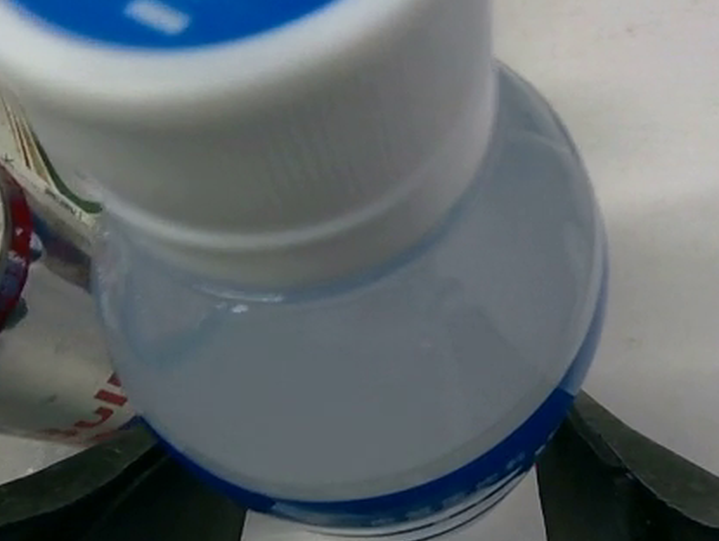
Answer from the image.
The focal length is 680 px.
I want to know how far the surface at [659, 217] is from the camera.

240 mm

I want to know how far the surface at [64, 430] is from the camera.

165 mm

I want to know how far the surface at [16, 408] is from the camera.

143 mm

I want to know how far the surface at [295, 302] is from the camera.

75 mm

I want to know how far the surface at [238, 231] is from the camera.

63 mm

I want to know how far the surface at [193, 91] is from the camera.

48 mm

